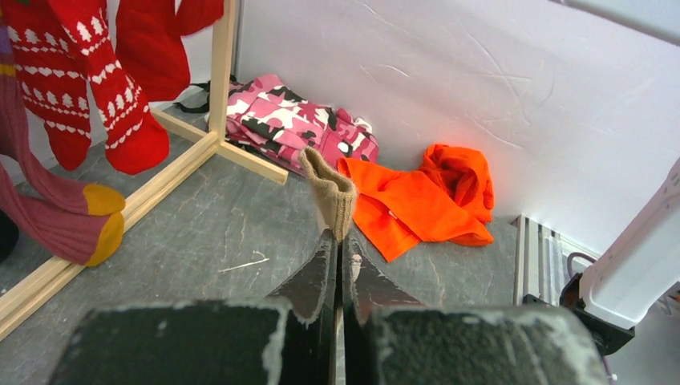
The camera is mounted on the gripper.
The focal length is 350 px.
Prompt: At what distance from the camera does the red socks seen at (104, 96) appear?
A) 627 mm B) 308 mm
Response: B

Prompt: Roughly how far is the red socks seen at (104, 96) from the spot at (382, 92) in the actual scene?
A) 502 mm B) 1294 mm C) 2077 mm D) 806 mm
Response: A

Prompt: Let me know the depth of the spot at (628, 241).
A) 218 mm B) 358 mm C) 132 mm D) 588 mm
Response: B

Prompt: The wooden rack seen at (223, 72) farther than the beige sock seen at (329, 192) by?
A) 718 mm B) 1010 mm C) 511 mm D) 363 mm
Response: D

